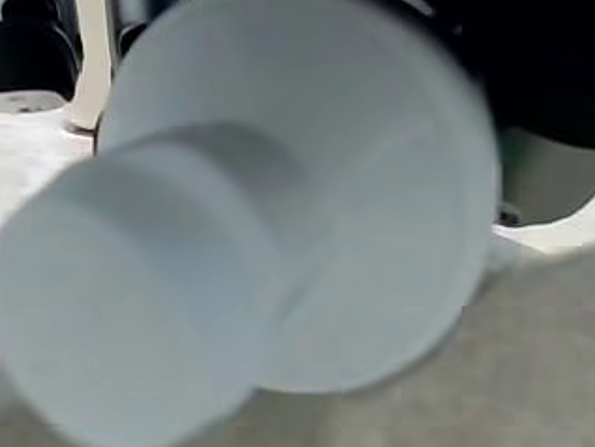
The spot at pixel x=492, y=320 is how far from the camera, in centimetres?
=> 14.6 centimetres
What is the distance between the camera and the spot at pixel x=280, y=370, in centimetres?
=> 8.6 centimetres
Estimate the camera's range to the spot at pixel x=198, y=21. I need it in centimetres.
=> 7.5 centimetres
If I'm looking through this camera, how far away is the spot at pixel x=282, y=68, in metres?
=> 0.072 metres
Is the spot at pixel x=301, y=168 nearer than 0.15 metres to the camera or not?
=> Yes
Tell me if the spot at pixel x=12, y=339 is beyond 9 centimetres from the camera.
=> No
